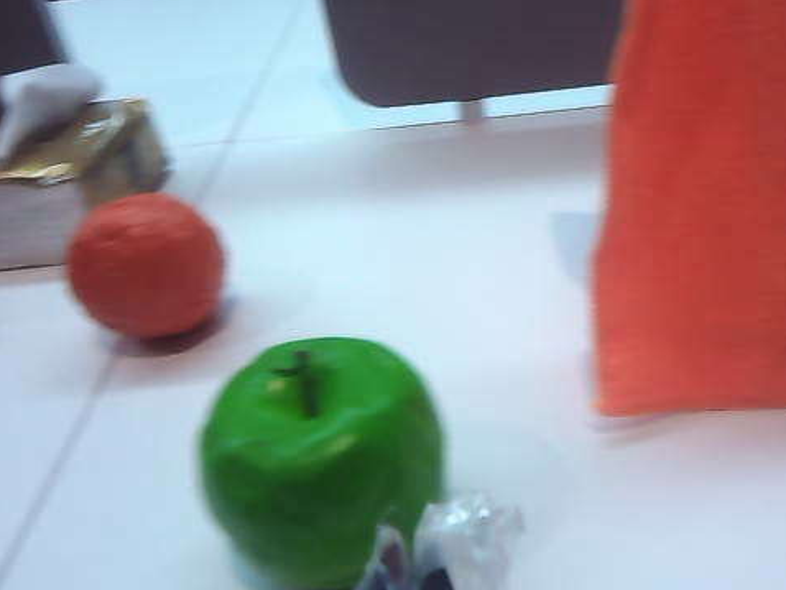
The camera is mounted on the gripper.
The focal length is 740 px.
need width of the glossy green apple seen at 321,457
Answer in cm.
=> Probably around 7.6 centimetres.
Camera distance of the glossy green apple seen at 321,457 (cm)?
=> 21.6 centimetres from the camera.
